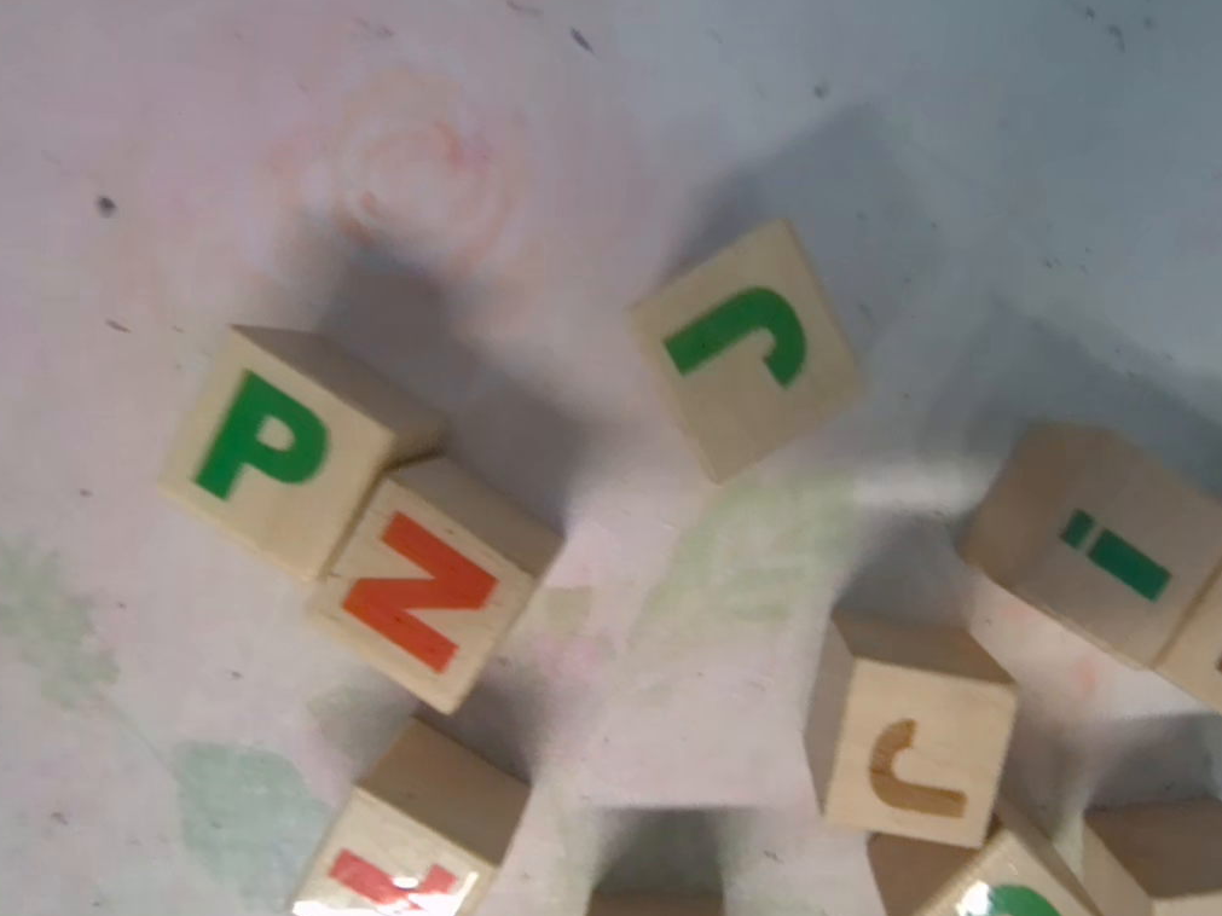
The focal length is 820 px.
Prompt: If the wooden block seen at (x=742, y=343) tows the green letter seen at (x=259, y=404) behind it, which way is the pair heading in the image, right or left?
Response: right

Prompt: If a box is put right beside the wooden block seen at (x=742, y=343) on its right-hand side in the picture, is it horizontally closer to the green letter seen at (x=259, y=404) than the wooden block seen at (x=742, y=343) is?
Response: no

